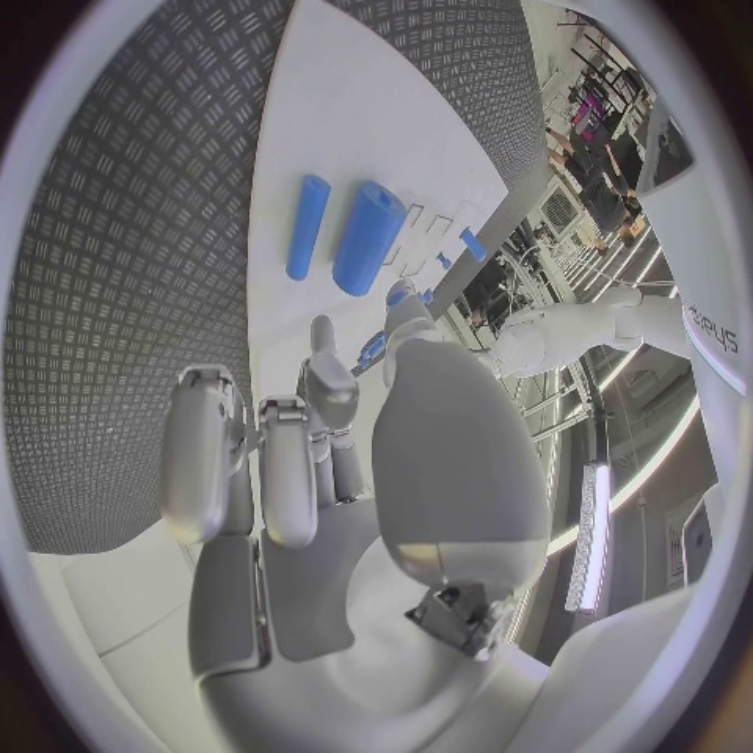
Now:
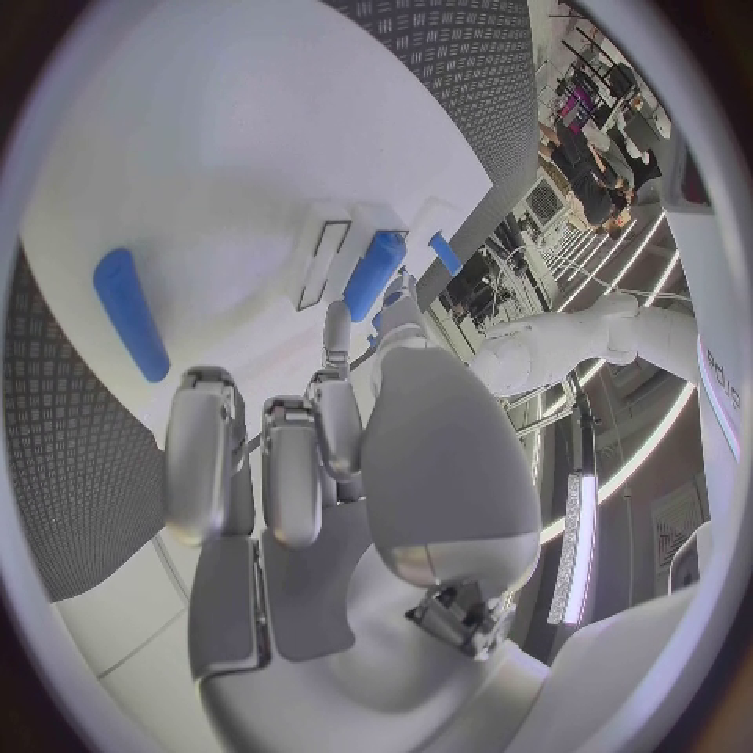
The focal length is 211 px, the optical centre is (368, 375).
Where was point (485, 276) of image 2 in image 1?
[502, 283]
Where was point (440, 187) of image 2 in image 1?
[470, 192]
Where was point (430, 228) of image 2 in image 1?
[462, 223]
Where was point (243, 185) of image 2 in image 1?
[376, 169]
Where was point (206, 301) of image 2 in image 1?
[332, 237]
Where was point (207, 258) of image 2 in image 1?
[345, 206]
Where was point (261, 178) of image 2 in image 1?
[385, 168]
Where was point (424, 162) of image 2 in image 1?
[462, 173]
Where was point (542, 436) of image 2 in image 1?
[557, 445]
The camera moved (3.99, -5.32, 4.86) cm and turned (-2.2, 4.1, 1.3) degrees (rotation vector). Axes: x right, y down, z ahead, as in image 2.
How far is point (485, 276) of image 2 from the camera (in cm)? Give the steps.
Same point in image 1: (502, 283)
Lens distortion: too large to triangulate
Estimated depth: about 158.0 cm
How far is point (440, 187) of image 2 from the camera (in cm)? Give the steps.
Same point in image 1: (470, 192)
Lens distortion: too large to triangulate
Estimated depth: about 14.9 cm
